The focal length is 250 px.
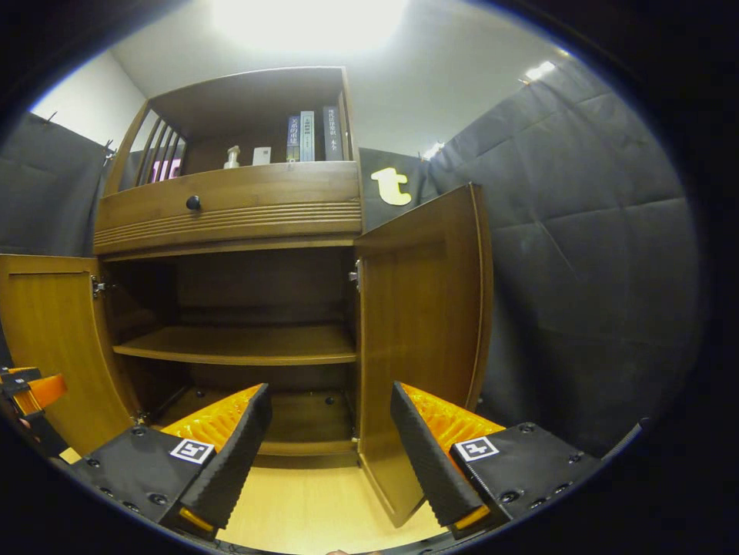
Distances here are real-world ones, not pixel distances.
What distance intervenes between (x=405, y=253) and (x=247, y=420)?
196mm

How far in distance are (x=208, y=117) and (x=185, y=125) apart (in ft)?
0.30

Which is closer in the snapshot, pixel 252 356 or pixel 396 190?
pixel 252 356

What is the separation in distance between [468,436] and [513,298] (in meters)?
0.85

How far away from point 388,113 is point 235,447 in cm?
162.4

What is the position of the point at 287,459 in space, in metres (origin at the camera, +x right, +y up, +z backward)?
(-0.182, -0.525, -0.439)

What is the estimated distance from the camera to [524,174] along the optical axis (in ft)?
2.16

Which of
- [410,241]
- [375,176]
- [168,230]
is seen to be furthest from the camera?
[375,176]

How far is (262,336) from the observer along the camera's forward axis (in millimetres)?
489

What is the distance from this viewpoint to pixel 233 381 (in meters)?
0.66

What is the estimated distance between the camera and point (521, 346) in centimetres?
73.3

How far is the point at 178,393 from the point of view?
52.9cm

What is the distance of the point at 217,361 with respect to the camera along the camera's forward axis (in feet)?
1.13

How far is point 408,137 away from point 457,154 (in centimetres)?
43.5

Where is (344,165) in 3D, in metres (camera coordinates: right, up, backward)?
(-0.036, 0.220, -0.388)

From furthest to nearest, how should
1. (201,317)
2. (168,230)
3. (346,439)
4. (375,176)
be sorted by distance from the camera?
(375,176)
(201,317)
(346,439)
(168,230)

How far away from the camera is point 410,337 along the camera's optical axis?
0.748 ft

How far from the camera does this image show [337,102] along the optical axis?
1.659 ft

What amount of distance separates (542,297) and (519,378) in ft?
1.12

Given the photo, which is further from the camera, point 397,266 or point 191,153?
point 191,153

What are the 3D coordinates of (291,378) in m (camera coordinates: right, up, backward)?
(-0.238, -0.364, -0.698)

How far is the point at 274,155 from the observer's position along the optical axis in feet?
1.97
